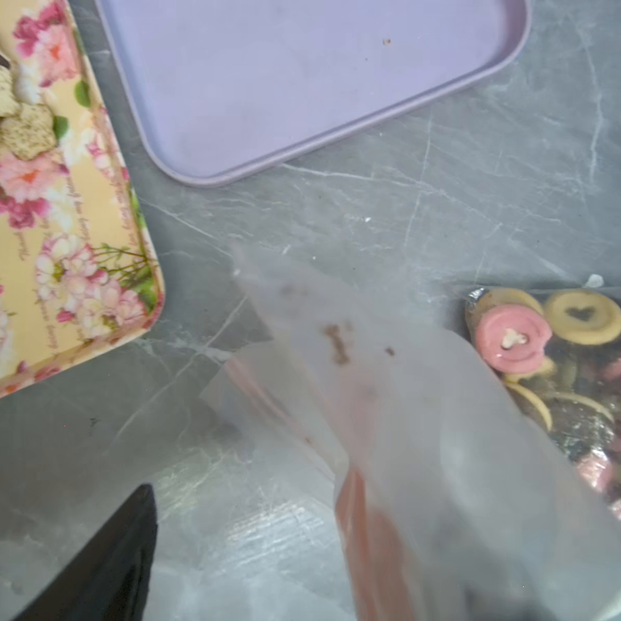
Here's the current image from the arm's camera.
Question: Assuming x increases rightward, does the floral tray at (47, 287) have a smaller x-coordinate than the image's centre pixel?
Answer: yes

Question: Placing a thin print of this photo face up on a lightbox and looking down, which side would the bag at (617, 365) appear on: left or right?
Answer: right

